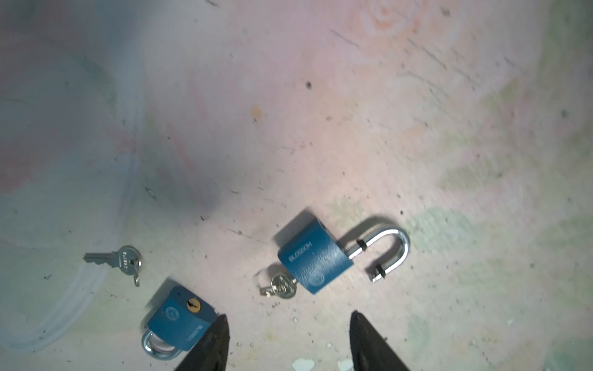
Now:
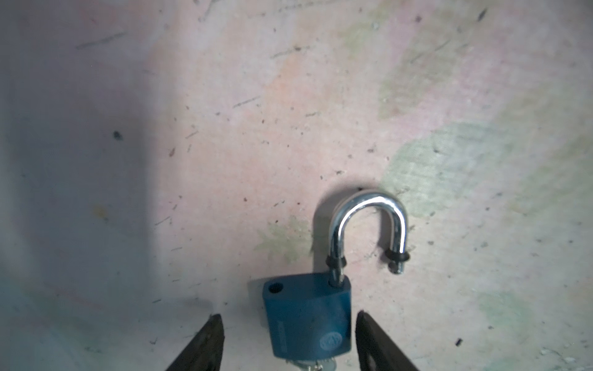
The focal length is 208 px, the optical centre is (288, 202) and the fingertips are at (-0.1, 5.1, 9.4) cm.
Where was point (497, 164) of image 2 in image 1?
[464, 247]
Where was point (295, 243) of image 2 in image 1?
[348, 217]
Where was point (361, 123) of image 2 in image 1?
[426, 180]
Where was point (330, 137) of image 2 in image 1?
[408, 176]
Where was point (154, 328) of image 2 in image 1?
[214, 209]
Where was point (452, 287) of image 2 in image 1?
[404, 301]
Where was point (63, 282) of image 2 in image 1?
[183, 133]
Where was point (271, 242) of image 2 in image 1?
[336, 207]
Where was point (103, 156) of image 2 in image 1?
[290, 87]
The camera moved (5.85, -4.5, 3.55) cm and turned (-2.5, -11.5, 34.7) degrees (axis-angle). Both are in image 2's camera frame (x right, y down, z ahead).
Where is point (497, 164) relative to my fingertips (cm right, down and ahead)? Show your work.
Same point in image 1: (464, 247)
Lens distortion: small, but non-square pixels can throw off triangulation
Depth ≈ 7.9 cm
Right of the camera = (x - centre x) · depth / focal length = (497 - 288) · 7.9 / 208 = 7.9 cm
Down from the camera = (y - centre y) · depth / focal length = (164 - 202) · 7.9 / 208 = -1.4 cm
Offset = (right, down, depth) - fingertips = (7.9, -1.4, 7.9) - (-0.1, 5.1, 9.4) = (8.0, -6.5, -1.5) cm
Between the fingers? no
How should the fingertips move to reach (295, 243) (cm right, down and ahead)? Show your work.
Same point in image 1: (348, 217)
Lens distortion: small
Without the rotation = (348, 217) rotated by (2.5, 11.5, -34.7) degrees = (389, 156)
Shift in x = 389 - 295 = 94 px
Pixels from centre = 389 - 288 = 101 px
Depth = (focal length · move right - pixels from centre · move ahead) / shift = (208 · 5.85 - 101 · 3.55) / 94 = (1216.8 - 358.55) / 94 = 858.25 / 94 = 9.1 cm
Right of the camera = (x - centre x) · depth / focal length = (295 - 288) · 9.1 / 208 = 0.3 cm
Down from the camera = (y - centre y) · depth / focal length = (243 - 202) · 9.1 / 208 = 1.8 cm
Offset = (right, down, depth) - fingertips = (0.3, 1.8, 9.1) - (-0.1, 5.1, 9.4) = (0.4, -3.3, -0.3) cm
Between the fingers? no
